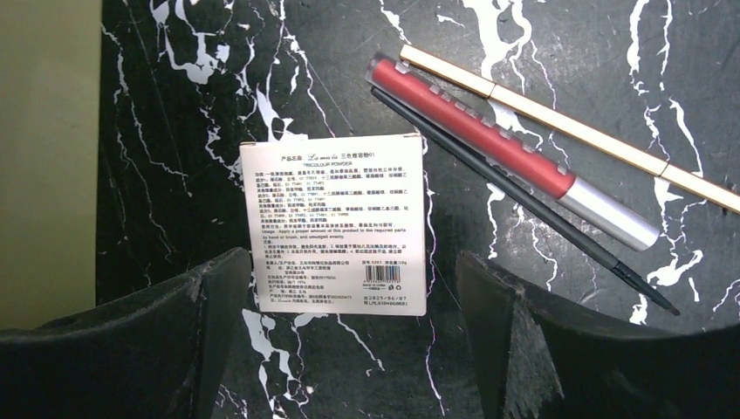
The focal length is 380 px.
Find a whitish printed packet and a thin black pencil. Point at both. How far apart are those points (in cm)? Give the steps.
Whitish printed packet: pixel (337, 222), depth ≈ 17.8 cm
Thin black pencil: pixel (535, 206), depth ≈ 16.0 cm
Difference in the image plane ≈ 8.6 cm
Depth difference = 17.8 - 16.0 = 1.8 cm
Straight-line distance = sqrt(difference in the image plane^2 + depth difference^2) = sqrt(8.6^2 + 1.8^2) = 8.8 cm
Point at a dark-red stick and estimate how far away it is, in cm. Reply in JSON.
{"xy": [489, 144], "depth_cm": 15.1}
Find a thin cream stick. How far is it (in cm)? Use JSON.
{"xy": [576, 131], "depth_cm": 14.9}
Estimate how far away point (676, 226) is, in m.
0.156
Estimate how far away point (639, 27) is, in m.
0.143
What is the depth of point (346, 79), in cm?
16.5
